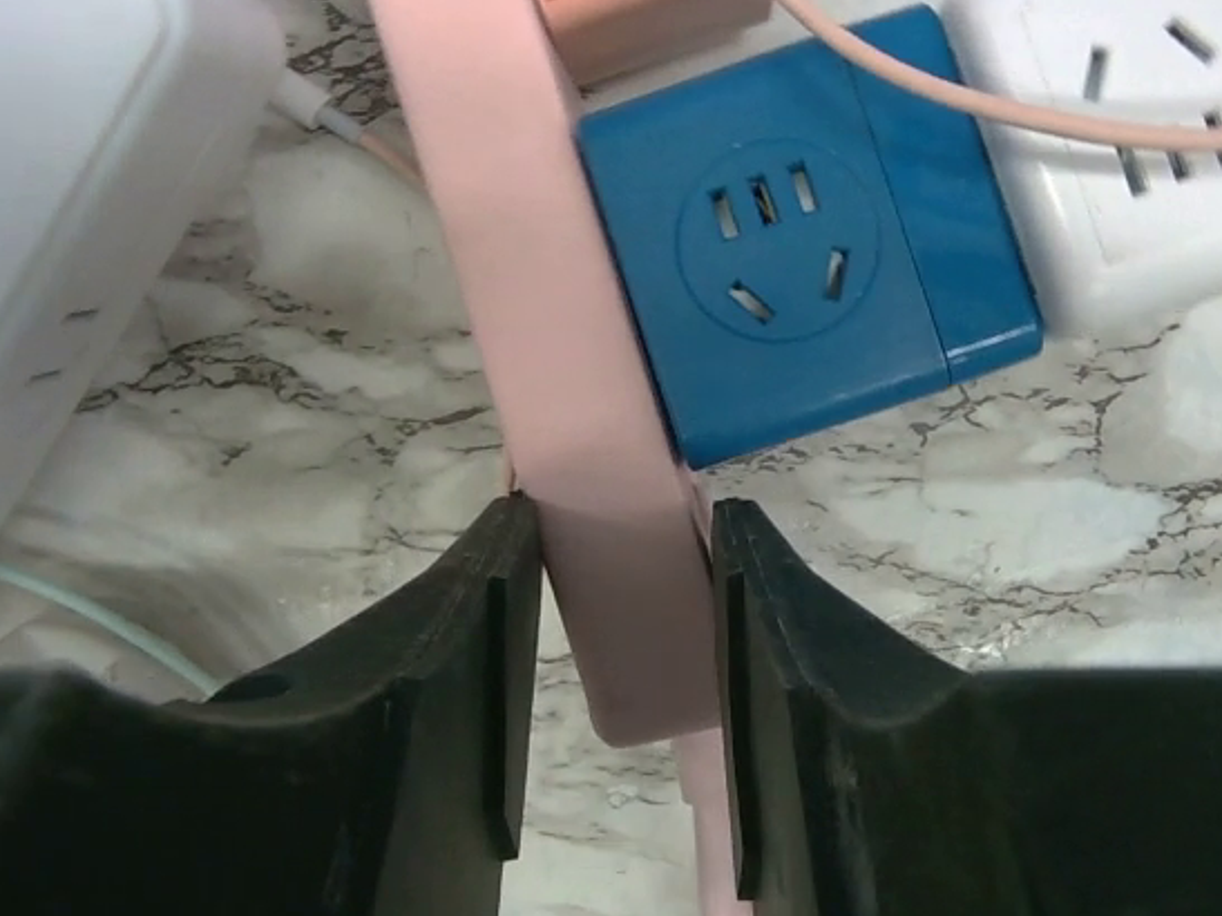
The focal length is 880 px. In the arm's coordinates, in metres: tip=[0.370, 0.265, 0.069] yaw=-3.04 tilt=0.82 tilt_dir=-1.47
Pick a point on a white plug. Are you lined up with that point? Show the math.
White plug: pixel (1220, 10)
Spot straight below the gripper: (631, 522)
Offset right in the picture ~ 0.083 m
Offset up in the picture ~ 0.075 m
Picture right, in the arm's axes = (cos(yaw), sin(yaw)) = (cos(-3.04), sin(-3.04)) = (-0.995, -0.101)
Picture up, in the arm's axes = (-sin(yaw), cos(yaw)) = (0.101, -0.995)
Move = offset right * picture right + offset up * picture up = 0.083 * (-0.995, -0.101) + 0.075 * (0.101, -0.995) = (-0.075, -0.083) m
Goal = tip + move = (0.370, 0.265) + (-0.075, -0.083) = (0.295, 0.182) m
Length of the move = sqrt((-0.075)**2 + (-0.083)**2) = 0.112 m
Lined up (within 0.02 m)? 0.112 >= 0.02, so no
